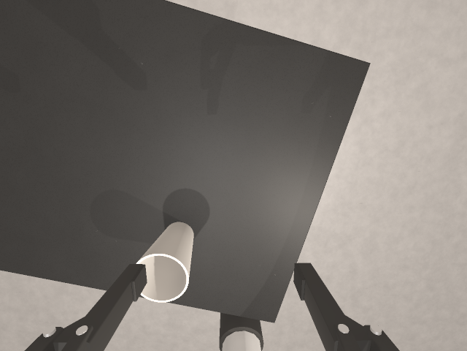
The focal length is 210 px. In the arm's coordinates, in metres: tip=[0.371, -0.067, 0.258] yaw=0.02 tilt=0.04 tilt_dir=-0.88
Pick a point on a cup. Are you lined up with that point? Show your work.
Cup: pixel (165, 268)
Where the gripper would land: (224, 186)
Error right in the picture ~ -0.095 m
Error up in the picture ~ -0.118 m
Picture right, in the arm's axes = (cos(yaw), sin(yaw)) = (cos(0.02), sin(0.02)) = (1.000, 0.020)
Picture up, in the arm's axes = (-sin(yaw), cos(yaw)) = (-0.020, 1.000)
Move = error right * picture right + error up * picture up = -0.095 * (1.000, 0.020) + (-0.118) * (-0.020, 1.000) = (-0.093, -0.120) m
Goal = tip + move = (0.371, -0.067) + (-0.093, -0.120) = (0.278, -0.187) m
Distance to move = sqrt((-0.093)**2 + (-0.120)**2) = 0.152 m
Lined up (within 0.02 m)? 0.152 >= 0.02, so no
